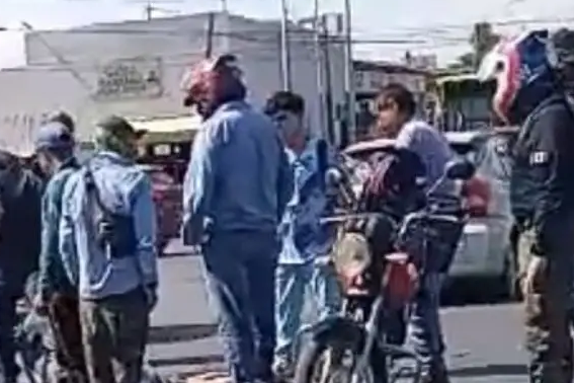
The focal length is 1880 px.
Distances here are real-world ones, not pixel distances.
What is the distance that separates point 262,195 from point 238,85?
647 mm

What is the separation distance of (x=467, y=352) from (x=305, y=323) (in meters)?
2.92

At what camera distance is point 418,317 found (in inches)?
423

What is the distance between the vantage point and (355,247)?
31.6 feet

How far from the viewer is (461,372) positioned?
1249 cm

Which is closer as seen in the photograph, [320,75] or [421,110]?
[421,110]

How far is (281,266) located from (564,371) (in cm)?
286

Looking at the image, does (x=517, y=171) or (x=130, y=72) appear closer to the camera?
(x=517, y=171)

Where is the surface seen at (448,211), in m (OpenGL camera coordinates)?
(0.89, -0.11, -10.24)

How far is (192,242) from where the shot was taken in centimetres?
1047

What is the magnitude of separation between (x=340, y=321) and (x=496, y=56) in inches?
61.5

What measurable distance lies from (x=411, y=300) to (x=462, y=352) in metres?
4.00

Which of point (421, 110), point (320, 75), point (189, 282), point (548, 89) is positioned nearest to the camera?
point (548, 89)

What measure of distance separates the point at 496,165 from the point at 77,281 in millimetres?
7421

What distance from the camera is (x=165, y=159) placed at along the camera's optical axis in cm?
4636

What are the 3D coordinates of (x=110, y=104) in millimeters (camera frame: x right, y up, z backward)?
(-6673, 3279, -71239)

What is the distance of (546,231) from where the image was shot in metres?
8.88

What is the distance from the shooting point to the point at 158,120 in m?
66.9

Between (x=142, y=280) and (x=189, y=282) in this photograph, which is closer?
(x=142, y=280)

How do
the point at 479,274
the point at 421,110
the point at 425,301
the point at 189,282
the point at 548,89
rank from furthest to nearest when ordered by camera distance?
1. the point at 189,282
2. the point at 479,274
3. the point at 421,110
4. the point at 425,301
5. the point at 548,89

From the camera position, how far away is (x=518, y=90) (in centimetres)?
908

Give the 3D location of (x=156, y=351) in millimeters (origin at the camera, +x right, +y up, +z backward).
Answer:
(-1084, -1324, -15586)

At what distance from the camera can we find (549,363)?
8.95 metres
